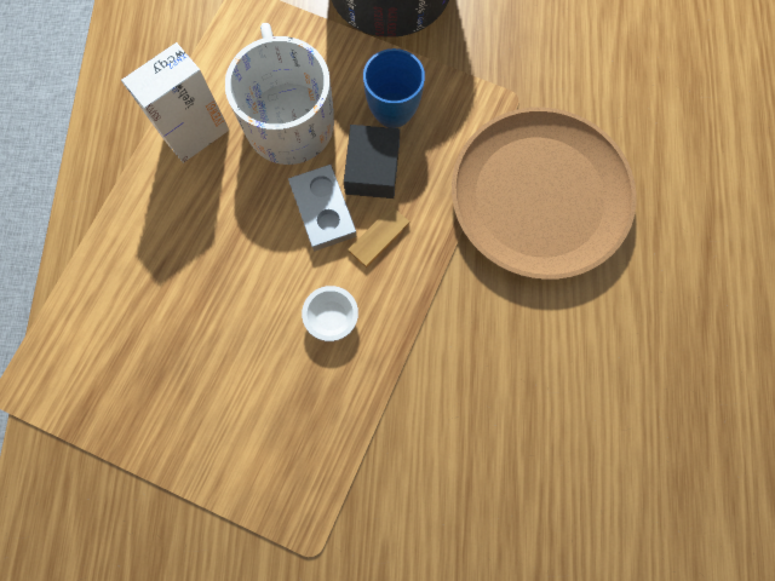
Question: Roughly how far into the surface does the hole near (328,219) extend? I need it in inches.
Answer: 0.5 inches

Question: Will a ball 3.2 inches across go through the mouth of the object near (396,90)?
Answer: no

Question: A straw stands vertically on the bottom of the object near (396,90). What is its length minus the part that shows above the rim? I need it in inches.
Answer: 2.4 inches

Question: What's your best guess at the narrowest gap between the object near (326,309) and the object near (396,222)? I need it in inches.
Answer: 1.3 inches

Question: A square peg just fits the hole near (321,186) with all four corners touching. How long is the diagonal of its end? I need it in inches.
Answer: 0.9 inches

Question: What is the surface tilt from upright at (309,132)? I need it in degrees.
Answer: 1°

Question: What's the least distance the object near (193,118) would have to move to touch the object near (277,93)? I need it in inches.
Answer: 0.5 inches

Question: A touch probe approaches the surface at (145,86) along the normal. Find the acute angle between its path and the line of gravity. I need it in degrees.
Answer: 0°

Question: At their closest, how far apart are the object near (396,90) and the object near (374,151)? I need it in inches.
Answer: 0.3 inches

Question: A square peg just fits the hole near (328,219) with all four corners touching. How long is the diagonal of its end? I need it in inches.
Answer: 0.9 inches

